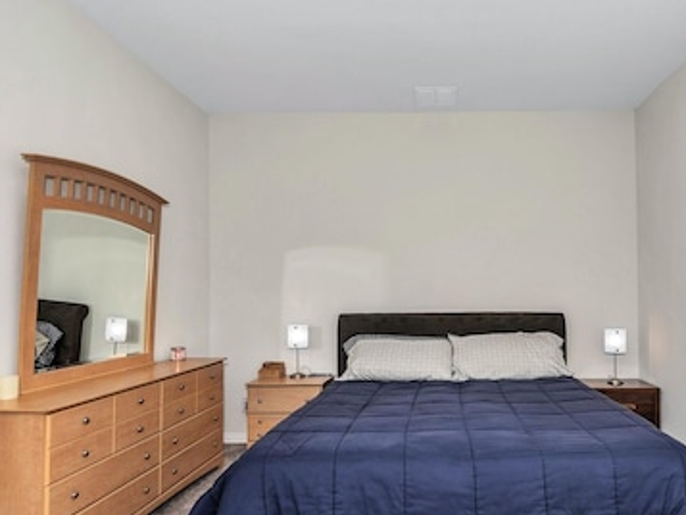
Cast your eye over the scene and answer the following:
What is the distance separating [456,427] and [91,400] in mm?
1596

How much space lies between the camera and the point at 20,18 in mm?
2954

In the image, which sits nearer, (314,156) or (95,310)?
(95,310)

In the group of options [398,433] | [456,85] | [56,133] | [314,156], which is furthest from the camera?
[314,156]

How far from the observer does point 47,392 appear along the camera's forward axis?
277 centimetres

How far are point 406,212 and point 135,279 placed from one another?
205cm

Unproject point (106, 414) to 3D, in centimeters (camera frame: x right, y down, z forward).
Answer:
(-106, 73, 273)

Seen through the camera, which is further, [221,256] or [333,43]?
[221,256]

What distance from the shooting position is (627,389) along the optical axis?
3.71m

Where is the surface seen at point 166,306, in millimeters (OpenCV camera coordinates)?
(-1193, 355, 4123)

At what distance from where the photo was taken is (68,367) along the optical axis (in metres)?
3.03

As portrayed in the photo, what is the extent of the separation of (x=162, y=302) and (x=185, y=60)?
1.61 metres

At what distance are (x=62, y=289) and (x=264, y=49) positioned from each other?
1.79m

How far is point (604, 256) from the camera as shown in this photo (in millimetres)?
4245

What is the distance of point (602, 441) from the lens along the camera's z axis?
2.03 metres

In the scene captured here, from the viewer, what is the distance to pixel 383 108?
4500 millimetres

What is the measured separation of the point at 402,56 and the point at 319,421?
2293mm

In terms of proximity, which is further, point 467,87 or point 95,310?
point 467,87

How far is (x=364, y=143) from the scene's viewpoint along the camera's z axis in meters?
4.64

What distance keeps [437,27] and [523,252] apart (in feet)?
6.43

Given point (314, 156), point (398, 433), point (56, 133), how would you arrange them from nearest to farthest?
point (398, 433) < point (56, 133) < point (314, 156)

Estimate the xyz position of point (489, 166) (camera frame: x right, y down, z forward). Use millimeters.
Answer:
(1213, -744, 4457)

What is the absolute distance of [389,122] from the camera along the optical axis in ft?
15.2
